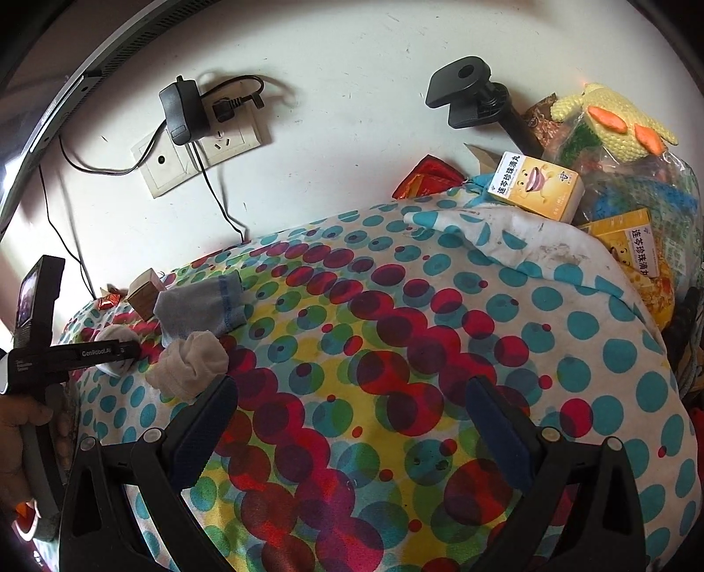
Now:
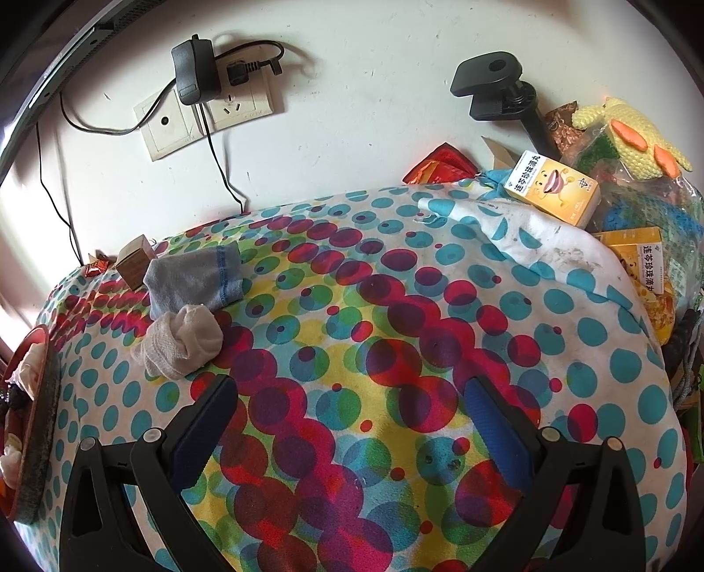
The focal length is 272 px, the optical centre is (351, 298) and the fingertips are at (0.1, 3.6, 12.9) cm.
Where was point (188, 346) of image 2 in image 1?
[196, 368]
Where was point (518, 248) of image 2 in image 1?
[503, 251]
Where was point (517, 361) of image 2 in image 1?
[504, 361]
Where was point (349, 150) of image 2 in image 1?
[337, 173]
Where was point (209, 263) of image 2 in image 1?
[212, 292]
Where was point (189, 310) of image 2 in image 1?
[196, 336]
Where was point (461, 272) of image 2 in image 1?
[447, 280]
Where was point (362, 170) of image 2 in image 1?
[352, 190]
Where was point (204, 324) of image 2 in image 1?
[210, 348]
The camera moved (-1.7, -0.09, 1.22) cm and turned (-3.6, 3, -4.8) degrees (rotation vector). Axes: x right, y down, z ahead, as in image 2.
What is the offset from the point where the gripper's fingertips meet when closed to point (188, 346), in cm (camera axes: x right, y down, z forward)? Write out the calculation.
Same point in image 1: (196, 368)
Lens distortion: too large to triangulate
Depth by eye ≈ 14.6 cm
Right of the camera ≈ -10.1 cm
Down from the camera ≈ 3.0 cm
Offset = (right, down, depth) - fingertips = (-10.1, 3.0, 14.6) - (0.1, 3.6, 12.9) = (-10.2, -0.6, 1.7) cm
Is that point where the fingertips would close? no
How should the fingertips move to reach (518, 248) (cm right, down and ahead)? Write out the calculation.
Same point in image 1: (503, 251)
Lens distortion: too large to triangulate
Depth by eye ≈ 18.3 cm
Right of the camera ≈ 13.2 cm
Down from the camera ≈ -4.0 cm
Offset = (right, down, depth) - fingertips = (13.2, -4.0, 18.3) - (0.1, 3.6, 12.9) = (13.1, -7.6, 5.4) cm
Is that point where the fingertips would close? no
